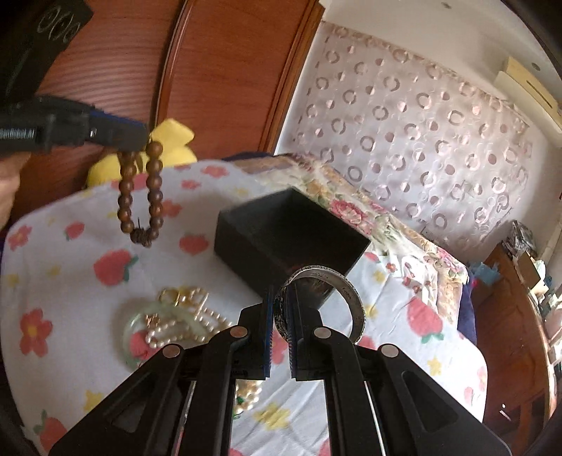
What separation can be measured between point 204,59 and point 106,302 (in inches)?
36.01

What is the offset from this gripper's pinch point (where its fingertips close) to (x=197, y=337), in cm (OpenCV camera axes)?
(-6.9, 4.7, 2.7)

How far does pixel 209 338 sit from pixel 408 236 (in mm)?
1182

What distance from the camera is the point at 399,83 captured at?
51.27 inches

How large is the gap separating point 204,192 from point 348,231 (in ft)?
0.742

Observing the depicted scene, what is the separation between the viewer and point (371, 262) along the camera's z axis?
1.009ft

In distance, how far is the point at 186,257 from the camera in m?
0.222

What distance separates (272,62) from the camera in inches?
34.23

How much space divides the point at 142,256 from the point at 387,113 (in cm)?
201.5

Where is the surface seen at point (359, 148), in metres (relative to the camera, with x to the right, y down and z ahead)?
(0.731, -0.818, 1.789)

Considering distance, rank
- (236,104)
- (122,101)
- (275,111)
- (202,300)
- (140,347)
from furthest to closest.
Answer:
(275,111), (236,104), (122,101), (202,300), (140,347)

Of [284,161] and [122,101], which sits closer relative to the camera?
[122,101]

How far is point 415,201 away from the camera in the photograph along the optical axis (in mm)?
1659

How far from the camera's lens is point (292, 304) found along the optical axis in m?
0.100

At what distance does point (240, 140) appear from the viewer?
1.107m

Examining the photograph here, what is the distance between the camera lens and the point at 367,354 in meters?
0.071

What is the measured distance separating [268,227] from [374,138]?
1.841 metres

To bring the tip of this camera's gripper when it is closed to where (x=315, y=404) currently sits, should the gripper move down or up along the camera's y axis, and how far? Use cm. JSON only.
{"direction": "down", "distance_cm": 10.2}

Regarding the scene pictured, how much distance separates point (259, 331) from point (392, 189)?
2.022 meters

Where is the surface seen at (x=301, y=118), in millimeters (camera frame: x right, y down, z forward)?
(218, -1213, 1985)

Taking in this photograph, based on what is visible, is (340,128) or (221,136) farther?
(340,128)

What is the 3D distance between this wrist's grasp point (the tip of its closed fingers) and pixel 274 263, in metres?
0.050

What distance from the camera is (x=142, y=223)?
23.6cm

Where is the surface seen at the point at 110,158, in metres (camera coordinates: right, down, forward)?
(-0.480, -0.223, 0.443)

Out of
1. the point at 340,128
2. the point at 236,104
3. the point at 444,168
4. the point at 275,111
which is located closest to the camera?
the point at 236,104

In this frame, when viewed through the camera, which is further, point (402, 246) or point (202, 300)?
point (402, 246)

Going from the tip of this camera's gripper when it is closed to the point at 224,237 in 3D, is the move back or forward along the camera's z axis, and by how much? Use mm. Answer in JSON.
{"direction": "forward", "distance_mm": 82}
